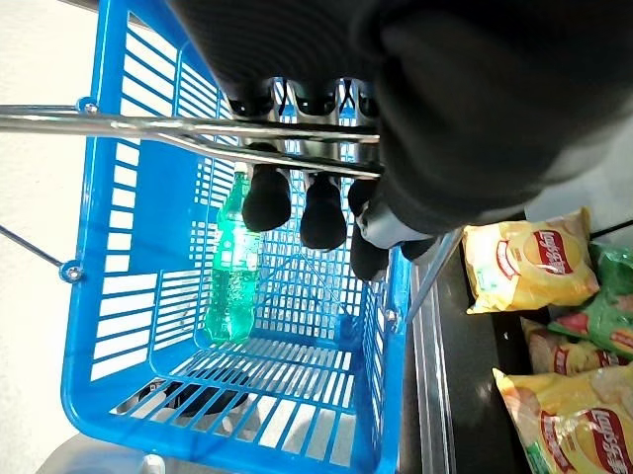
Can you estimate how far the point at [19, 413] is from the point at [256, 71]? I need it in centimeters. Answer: approximately 112.6 cm
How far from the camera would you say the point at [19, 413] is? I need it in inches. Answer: approximately 30.6 in
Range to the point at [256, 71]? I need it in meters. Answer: approximately 0.077 m
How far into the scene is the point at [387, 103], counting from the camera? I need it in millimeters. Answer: approximately 61 mm
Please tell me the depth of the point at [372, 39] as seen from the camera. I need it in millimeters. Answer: approximately 57 mm
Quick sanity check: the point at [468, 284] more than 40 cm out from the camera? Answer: yep
